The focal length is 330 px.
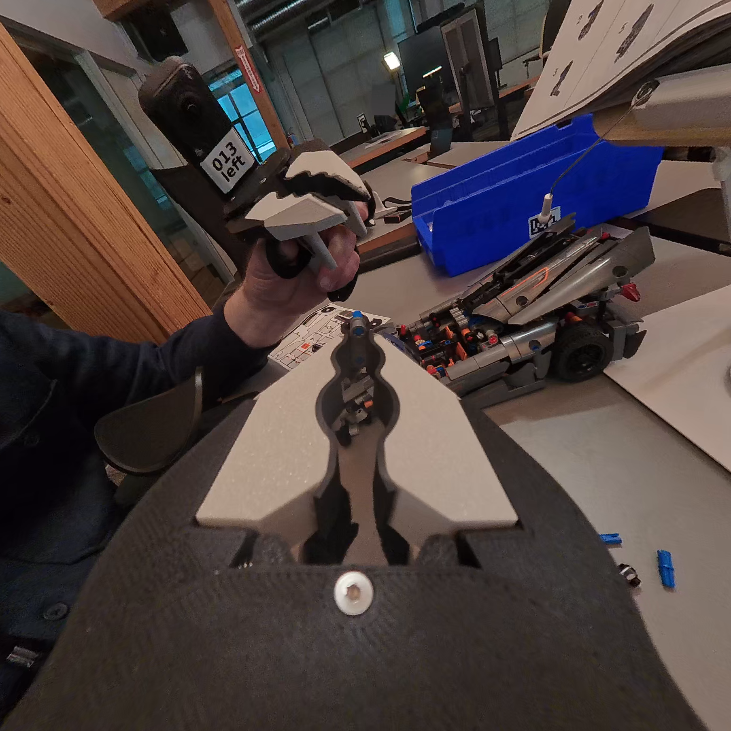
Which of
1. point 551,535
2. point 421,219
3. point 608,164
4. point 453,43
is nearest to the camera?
point 551,535

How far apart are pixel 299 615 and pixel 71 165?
0.762 metres

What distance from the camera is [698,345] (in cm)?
25.4

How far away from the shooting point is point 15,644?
0.205 metres

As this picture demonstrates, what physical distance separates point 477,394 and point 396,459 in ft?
0.718

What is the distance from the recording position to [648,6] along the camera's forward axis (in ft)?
0.662

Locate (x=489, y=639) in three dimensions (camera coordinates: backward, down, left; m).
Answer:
(-0.045, 0.038, -0.017)

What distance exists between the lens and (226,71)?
190.21 inches

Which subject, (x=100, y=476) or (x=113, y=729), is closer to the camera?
(x=113, y=729)

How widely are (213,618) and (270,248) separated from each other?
230mm

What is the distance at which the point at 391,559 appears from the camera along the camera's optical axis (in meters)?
0.215

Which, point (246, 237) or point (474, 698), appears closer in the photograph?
point (474, 698)

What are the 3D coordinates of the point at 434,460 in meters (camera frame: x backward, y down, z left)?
(-0.076, 0.022, -0.016)

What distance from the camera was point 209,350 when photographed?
406 millimetres

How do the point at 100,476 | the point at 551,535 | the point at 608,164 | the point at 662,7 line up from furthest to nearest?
the point at 608,164
the point at 100,476
the point at 662,7
the point at 551,535

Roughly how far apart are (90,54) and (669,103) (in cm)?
492.7

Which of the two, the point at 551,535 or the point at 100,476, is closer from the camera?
the point at 551,535

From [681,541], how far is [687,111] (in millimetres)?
217

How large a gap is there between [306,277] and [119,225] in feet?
1.670

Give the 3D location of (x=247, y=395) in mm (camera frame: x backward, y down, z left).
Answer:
(-419, 39, 154)

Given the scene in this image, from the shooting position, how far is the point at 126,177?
3626mm

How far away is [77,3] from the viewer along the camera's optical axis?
3117 mm

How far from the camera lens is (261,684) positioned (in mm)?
40
